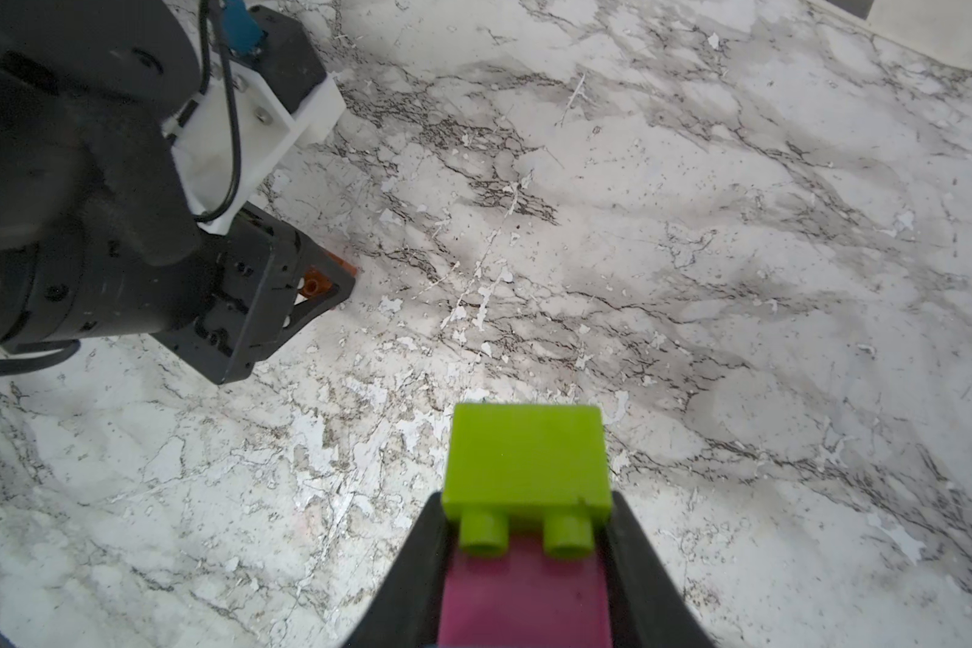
Please estimate the real-world length of the lime green studded plastic brick, taking its longest visible dimension.
1: 5 centimeters
2: 3 centimeters
2

Could you estimate how far the lime green studded plastic brick is from the camera?
1: 15 centimeters
2: 8 centimeters
3: 4 centimeters
4: 28 centimeters
2

